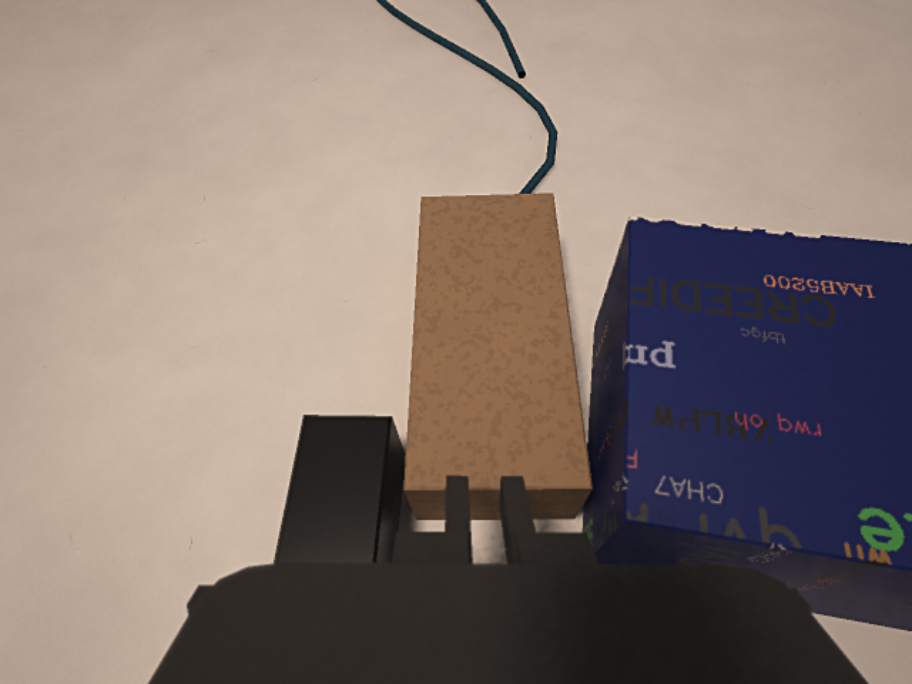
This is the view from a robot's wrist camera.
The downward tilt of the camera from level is 58 deg.
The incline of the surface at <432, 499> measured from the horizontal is 90 deg.
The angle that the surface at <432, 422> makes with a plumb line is 90 deg.
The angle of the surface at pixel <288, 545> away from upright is 90 deg.
